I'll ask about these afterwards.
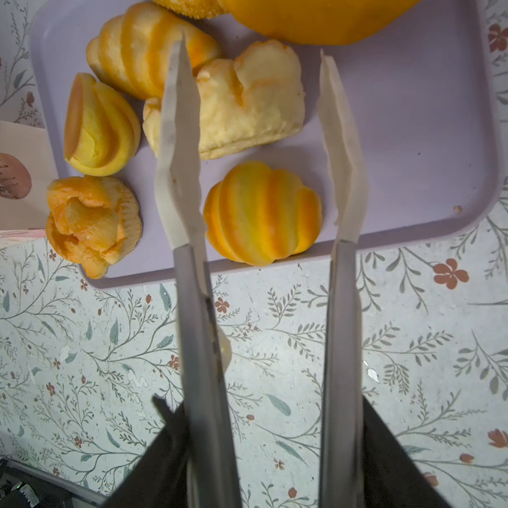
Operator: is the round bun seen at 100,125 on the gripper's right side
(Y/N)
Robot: N.
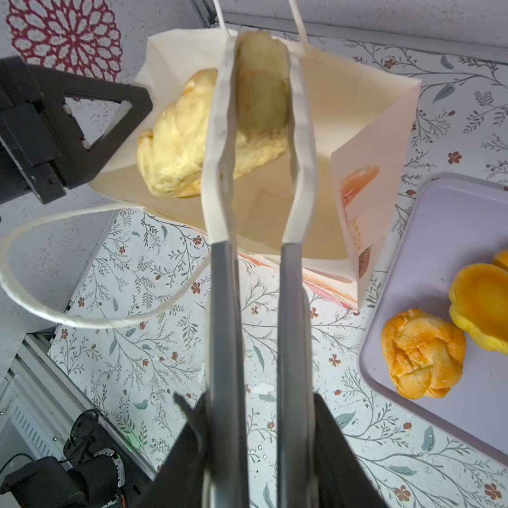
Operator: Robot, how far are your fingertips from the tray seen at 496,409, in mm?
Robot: 353
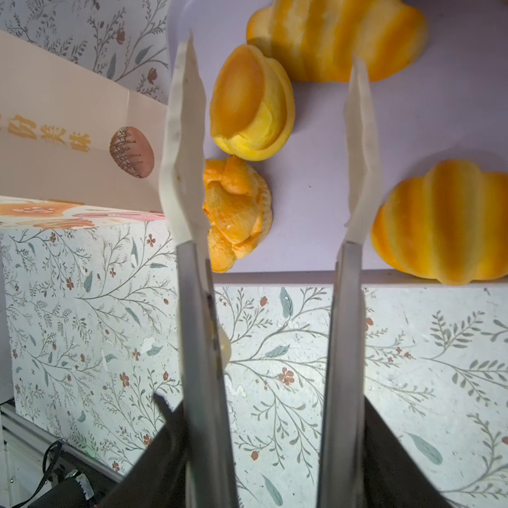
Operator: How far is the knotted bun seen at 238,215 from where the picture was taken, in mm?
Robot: 217
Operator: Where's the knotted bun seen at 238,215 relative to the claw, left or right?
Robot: left
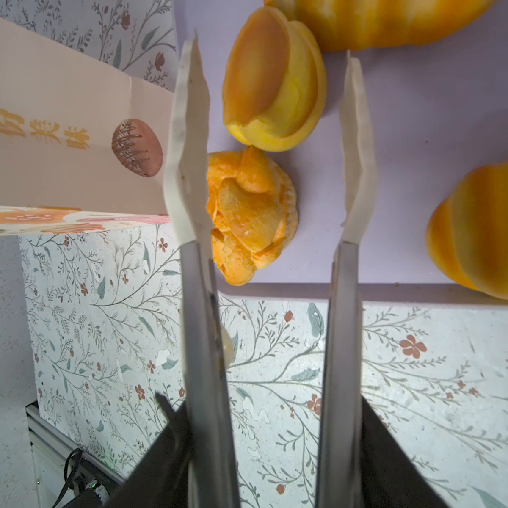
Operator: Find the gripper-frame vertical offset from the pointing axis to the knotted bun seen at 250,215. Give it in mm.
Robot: up: 24
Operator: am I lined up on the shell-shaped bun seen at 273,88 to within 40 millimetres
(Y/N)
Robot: N.
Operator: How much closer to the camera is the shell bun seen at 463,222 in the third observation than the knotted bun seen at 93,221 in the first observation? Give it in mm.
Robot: 97
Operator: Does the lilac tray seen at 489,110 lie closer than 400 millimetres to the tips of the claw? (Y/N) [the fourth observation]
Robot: Y.
